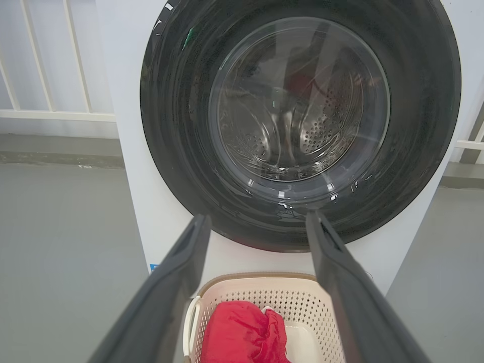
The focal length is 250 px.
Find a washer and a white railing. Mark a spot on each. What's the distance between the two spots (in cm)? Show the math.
Washer: at (292, 101), depth ≈ 40.7 cm
White railing: at (2, 114), depth ≈ 104.2 cm
Offset in the image plane ≈ 119.9 cm
Depth offset = 104.2 - 40.7 = 63.5 cm
Straight-line distance = √(offset in the image plane² + depth offset²) = √(119.9² + 63.5²) = 135.7 cm
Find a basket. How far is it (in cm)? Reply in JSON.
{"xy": [285, 291], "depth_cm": 52.5}
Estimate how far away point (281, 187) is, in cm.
47.0
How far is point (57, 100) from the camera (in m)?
1.047
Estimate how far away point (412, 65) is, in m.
0.324
